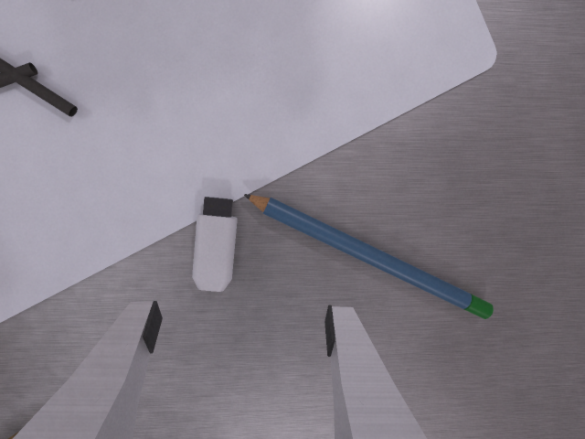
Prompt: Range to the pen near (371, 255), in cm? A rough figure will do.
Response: 19 cm

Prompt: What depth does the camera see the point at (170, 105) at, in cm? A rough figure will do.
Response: 18 cm

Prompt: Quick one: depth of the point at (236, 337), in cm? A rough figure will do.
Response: 20 cm

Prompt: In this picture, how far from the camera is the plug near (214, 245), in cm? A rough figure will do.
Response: 18 cm

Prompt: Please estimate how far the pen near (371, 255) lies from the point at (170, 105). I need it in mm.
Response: 127 mm

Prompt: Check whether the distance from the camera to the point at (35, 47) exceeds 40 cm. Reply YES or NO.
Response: NO

